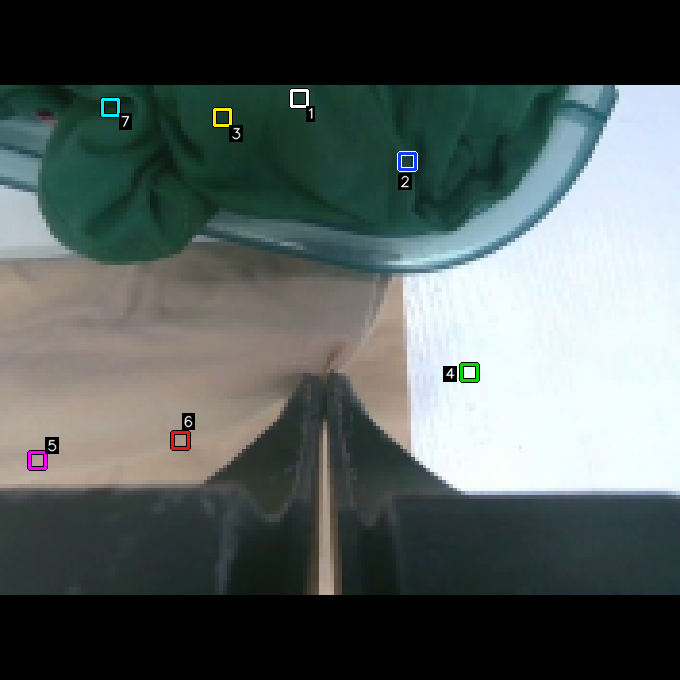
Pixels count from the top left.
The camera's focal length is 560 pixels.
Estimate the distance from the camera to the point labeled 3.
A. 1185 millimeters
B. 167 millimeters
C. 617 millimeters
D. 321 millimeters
B
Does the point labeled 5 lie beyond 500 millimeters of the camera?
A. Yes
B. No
B
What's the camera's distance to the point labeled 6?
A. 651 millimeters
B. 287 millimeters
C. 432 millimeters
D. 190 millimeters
B
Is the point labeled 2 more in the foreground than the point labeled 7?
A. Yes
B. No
B
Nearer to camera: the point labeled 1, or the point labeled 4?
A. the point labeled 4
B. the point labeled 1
B
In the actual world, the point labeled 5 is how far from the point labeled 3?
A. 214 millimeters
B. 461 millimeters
A
